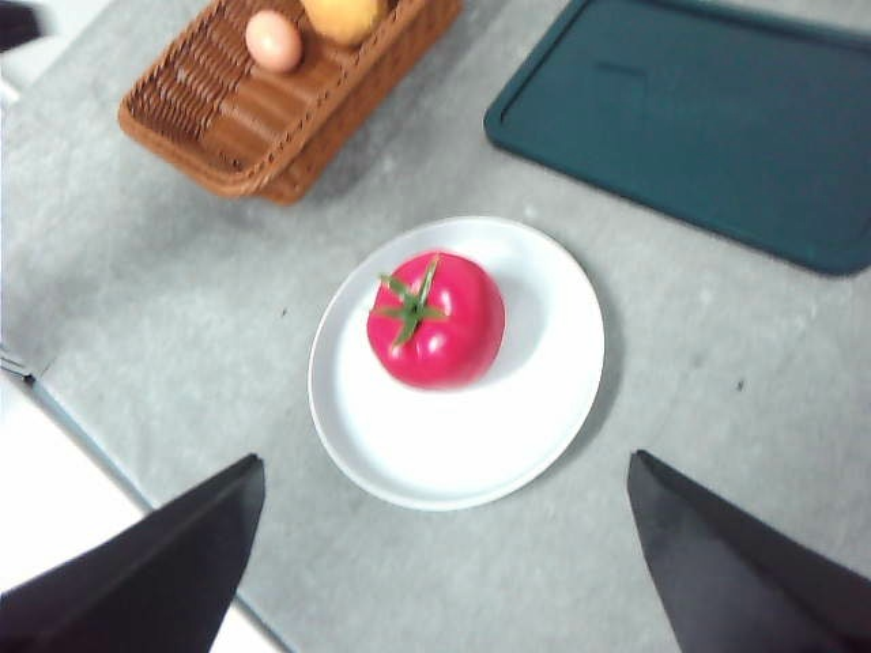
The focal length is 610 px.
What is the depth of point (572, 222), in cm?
40.3
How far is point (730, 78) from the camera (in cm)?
40.7
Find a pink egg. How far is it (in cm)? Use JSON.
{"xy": [274, 40], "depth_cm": 50.0}
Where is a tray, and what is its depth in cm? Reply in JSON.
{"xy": [721, 116], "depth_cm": 39.7}
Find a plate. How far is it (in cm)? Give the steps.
Pixel: (428, 449)
Opposite edges: (309, 363), (602, 363)
Span in pixels = 602 - 309 = 293 px
True span ≈ 18.5 cm
Depth = focal length * true span / span in pixels = 610 * 18.5 / 293 = 38.5 cm
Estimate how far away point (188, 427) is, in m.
0.43
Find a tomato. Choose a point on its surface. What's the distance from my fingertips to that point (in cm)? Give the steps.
Where the fingertips would meet: at (451, 471), depth ≈ 12.3 cm
Tomato: at (437, 316), depth ≈ 33.0 cm
Forward = object depth - fingertip depth = 33.0 - 12.3 = 20.7 cm
Right of the fingertips ≈ -0.6 cm
Down from the fingertips ≈ -3.4 cm
Distance = sqrt(forward^2 + right^2 + down^2) = sqrt(20.7^2 + (-0.6)^2 + (-3.4)^2) = 21.0 cm
